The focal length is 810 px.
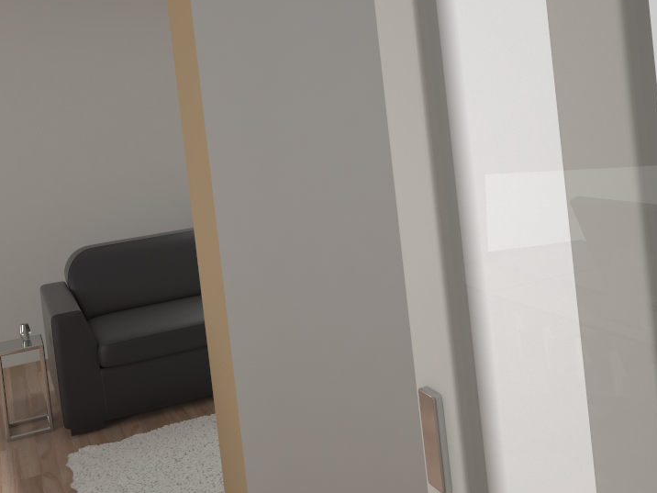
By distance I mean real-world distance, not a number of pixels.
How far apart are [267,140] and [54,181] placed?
13.2 feet

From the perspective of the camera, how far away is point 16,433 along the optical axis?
4.47m

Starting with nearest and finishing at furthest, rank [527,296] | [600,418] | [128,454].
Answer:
[600,418] < [527,296] < [128,454]

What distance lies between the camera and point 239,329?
2054 millimetres

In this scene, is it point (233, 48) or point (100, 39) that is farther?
point (100, 39)

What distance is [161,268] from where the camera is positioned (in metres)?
5.00

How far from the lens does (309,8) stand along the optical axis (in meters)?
2.02

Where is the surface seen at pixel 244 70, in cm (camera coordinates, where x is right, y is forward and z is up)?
(-21, 197, 44)

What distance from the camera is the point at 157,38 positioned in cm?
576

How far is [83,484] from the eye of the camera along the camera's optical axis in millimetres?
3738

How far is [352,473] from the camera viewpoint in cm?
223

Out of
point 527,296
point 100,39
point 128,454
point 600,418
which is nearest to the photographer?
point 600,418

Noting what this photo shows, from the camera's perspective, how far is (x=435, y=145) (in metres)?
1.20

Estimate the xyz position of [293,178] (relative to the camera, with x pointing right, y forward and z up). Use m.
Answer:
(-0.09, 2.06, 0.17)

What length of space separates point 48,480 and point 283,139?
2551mm

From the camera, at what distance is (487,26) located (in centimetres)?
104

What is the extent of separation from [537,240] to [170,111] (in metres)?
5.14

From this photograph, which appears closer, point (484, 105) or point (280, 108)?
point (484, 105)

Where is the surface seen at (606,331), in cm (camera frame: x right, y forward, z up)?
(32, 95, -9)

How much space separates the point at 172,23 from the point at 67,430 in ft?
9.75

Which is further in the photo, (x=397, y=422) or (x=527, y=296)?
(x=397, y=422)

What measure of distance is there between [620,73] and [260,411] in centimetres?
147

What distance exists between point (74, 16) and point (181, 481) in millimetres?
3412
